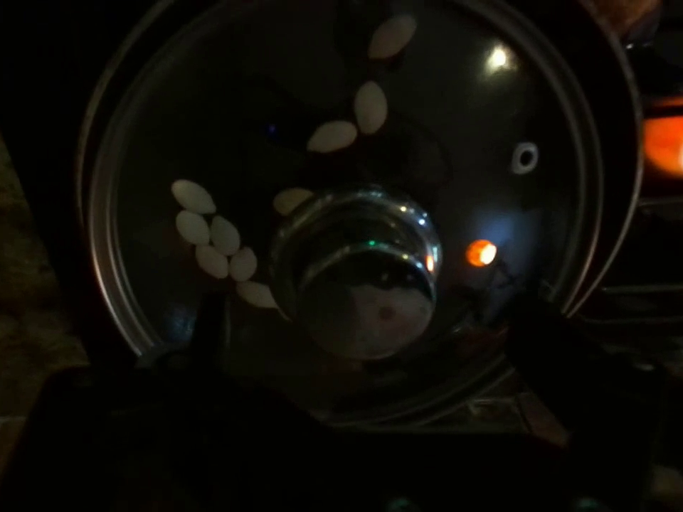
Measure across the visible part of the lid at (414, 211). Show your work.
True span ≈ 18.9 cm
Opposite edges: (87, 211), (598, 211)
Apparent span = 598 - 87 = 511 px
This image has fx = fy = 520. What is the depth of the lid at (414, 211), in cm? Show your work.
Distance = focal length * true span / apparent span = 520 * 18.9 / 511 = 19.2 cm
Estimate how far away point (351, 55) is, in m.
0.188
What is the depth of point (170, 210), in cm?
22.4
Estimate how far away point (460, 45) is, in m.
0.179
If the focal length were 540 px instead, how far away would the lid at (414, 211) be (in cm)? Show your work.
Distance = focal length * true span / apparent span = 540 * 18.9 / 511 = 20.0 cm
